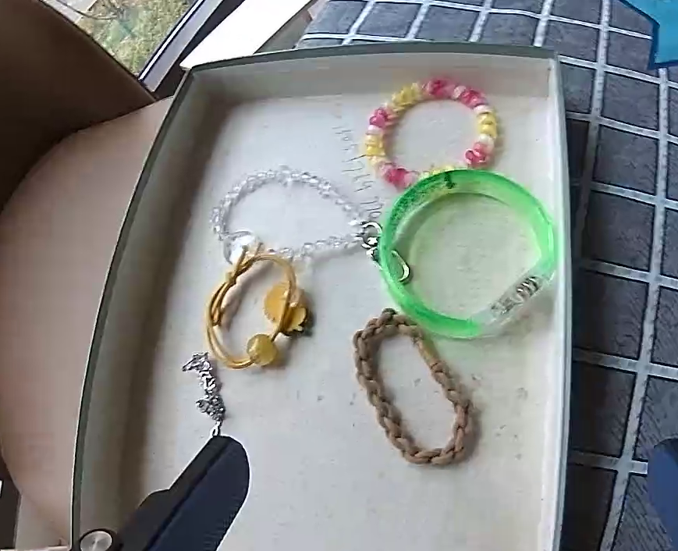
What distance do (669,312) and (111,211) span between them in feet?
1.62

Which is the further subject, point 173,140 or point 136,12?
point 136,12

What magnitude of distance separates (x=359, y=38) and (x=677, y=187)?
0.21m

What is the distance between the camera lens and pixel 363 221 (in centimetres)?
22.4

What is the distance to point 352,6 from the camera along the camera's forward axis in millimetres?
302

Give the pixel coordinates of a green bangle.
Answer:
(469, 257)

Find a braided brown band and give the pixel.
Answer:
(413, 390)

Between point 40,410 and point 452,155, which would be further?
point 40,410

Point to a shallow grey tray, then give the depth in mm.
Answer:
(562, 270), 166 mm

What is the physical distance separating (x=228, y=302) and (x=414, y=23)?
20.7 cm

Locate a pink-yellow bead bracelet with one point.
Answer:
[433, 136]

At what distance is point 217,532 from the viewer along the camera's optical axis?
0.291ft

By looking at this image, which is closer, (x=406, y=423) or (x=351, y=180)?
(x=406, y=423)

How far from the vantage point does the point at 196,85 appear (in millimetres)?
270

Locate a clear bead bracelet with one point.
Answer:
[285,219]

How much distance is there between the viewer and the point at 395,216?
207mm

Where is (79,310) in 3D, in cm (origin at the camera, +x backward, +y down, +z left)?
(-43.4, 3.0, 26.5)

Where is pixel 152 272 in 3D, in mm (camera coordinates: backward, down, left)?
(-250, -3, 103)

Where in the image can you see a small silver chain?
(204, 390)

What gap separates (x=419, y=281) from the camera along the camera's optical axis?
8.29 inches

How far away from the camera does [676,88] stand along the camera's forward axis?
0.703 ft

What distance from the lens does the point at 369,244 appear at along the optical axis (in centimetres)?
22.0

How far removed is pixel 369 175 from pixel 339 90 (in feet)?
0.21
